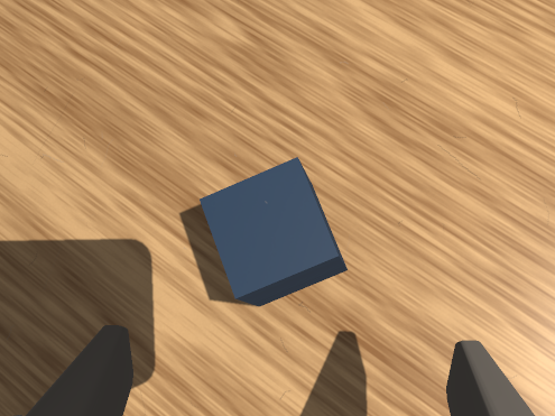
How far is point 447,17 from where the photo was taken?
21.1cm

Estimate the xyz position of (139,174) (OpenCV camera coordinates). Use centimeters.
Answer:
(-4.7, -1.2, 21.9)

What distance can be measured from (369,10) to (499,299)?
10.5 centimetres

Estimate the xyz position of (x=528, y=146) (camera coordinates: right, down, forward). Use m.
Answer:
(0.078, -0.019, 0.197)

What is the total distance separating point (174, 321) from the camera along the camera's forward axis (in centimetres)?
20.6

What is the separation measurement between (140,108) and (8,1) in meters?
0.073

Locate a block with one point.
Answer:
(273, 234)

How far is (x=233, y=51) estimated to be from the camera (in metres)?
0.223

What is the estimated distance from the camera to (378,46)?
0.213 meters

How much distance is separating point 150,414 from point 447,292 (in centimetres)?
10.0

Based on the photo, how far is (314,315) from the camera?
7.78 inches

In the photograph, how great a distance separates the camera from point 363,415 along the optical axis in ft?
0.618

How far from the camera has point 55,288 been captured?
0.216 meters

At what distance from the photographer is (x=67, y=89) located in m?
0.232
